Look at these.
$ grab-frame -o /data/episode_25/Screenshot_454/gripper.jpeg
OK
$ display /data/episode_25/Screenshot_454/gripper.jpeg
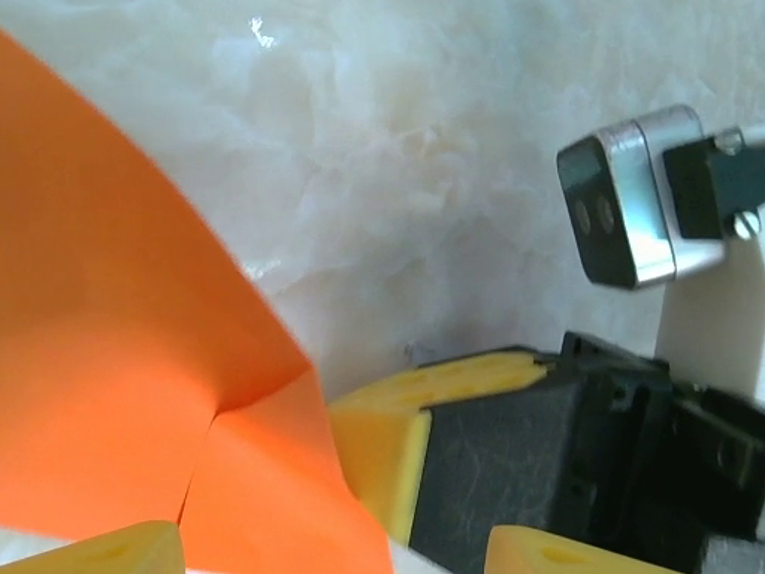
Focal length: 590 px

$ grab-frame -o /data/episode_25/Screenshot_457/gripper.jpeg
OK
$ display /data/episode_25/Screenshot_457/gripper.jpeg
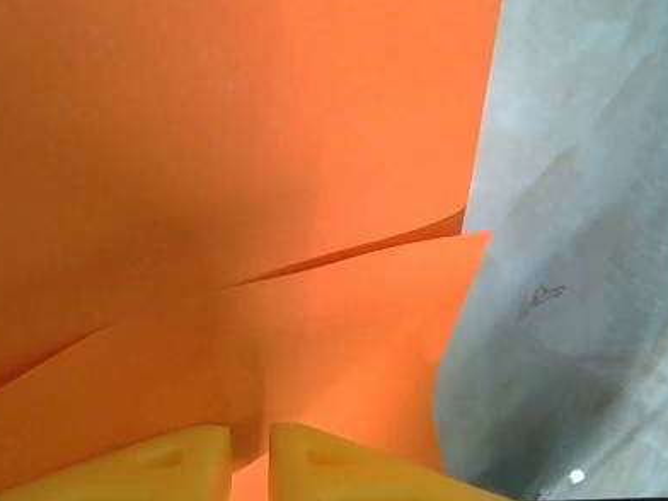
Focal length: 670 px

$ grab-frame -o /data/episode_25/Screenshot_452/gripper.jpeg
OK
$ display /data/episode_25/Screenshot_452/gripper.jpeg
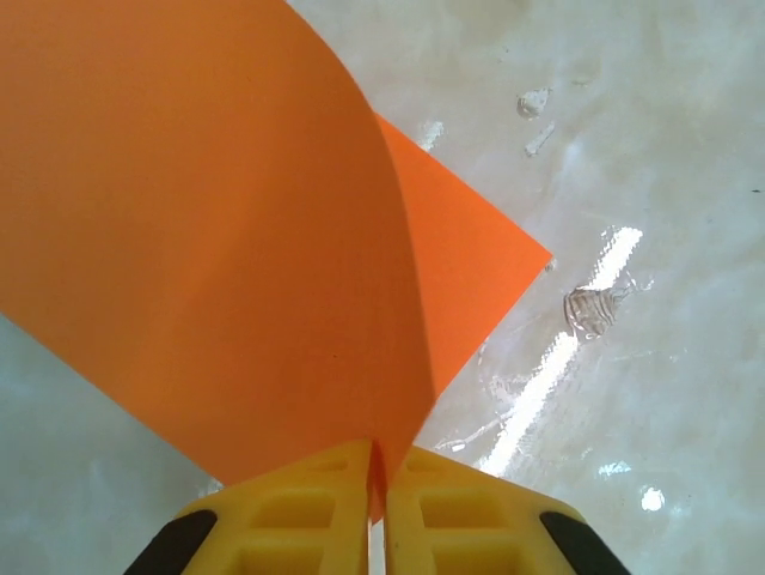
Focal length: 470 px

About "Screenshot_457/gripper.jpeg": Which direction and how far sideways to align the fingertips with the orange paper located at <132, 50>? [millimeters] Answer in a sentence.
The left-right offset of the orange paper located at <132, 50> with respect to the end effector is 11 mm to the left.

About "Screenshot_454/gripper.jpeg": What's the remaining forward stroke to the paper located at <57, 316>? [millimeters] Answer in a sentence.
The gripper's remaining advance to be level with the paper located at <57, 316> is 51 mm.

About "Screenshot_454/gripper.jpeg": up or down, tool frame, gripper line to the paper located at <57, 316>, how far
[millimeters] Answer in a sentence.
In gripper coordinates, the vertical delta from the gripper's pointing axis to the paper located at <57, 316> is 18 mm up.

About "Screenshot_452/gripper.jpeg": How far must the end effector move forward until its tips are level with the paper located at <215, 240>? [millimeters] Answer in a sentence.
In the gripper's forward direction, the gap from the tips to the paper located at <215, 240> measures 40 mm.

